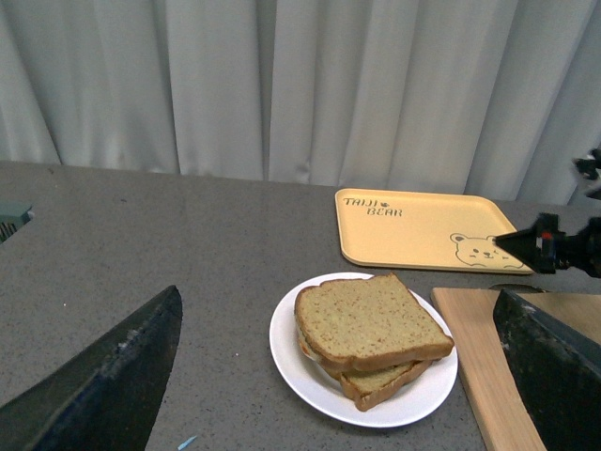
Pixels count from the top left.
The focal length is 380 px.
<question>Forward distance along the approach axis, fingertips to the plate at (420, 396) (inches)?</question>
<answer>About 5.9in.</answer>
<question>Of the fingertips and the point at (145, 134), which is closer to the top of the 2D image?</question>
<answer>The point at (145, 134) is nearer the top of the 2D image than the fingertips.</answer>
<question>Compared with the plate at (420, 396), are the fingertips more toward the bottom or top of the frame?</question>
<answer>The fingertips are nearer the top of the frame than the plate at (420, 396).</answer>
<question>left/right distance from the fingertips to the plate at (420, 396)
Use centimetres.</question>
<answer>10.4cm to the right to line up with the plate at (420, 396).</answer>
